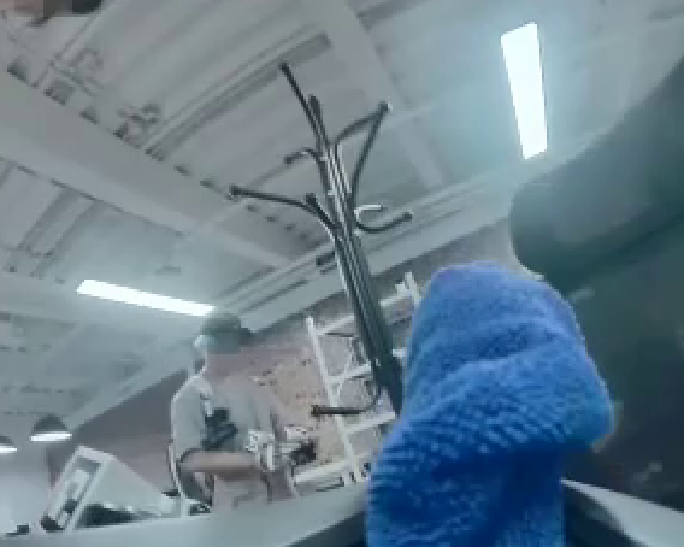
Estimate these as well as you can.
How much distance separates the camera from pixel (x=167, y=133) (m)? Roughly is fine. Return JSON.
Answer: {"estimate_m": 2.3}
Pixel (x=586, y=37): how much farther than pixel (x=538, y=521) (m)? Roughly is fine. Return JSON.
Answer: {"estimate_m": 1.9}
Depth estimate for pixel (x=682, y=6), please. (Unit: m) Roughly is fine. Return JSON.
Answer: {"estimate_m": 1.5}
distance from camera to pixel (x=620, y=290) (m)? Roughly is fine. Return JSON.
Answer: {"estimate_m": 0.3}
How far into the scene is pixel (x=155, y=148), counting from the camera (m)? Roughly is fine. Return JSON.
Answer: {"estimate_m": 2.4}
